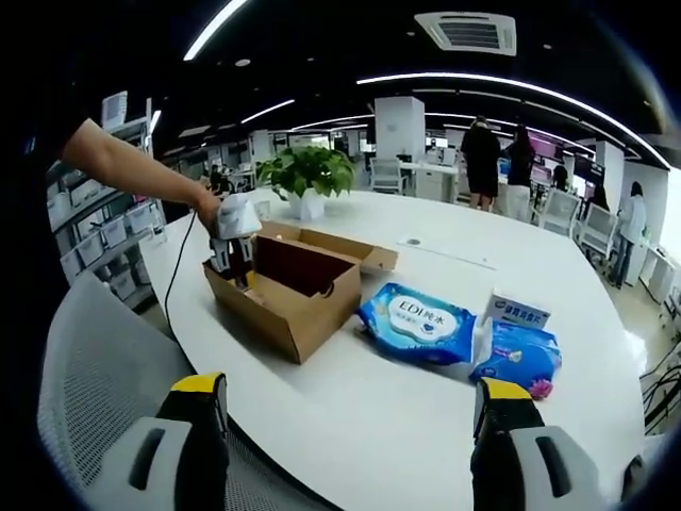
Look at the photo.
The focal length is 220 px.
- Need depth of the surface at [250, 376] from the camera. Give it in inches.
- The depth is 10.9 in.
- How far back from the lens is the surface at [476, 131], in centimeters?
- About 199.6 cm from the camera.
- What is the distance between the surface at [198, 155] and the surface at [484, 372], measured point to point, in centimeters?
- About 704.4 cm apart.
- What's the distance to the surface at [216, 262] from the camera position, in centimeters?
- I'd estimate 35.0 cm.
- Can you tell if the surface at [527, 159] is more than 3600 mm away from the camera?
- No
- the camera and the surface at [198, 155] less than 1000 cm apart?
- Yes
